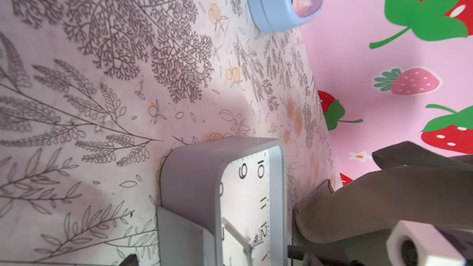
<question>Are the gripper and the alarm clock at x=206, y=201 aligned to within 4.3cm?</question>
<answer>yes</answer>
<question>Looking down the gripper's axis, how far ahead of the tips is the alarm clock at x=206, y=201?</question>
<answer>0.017m</answer>
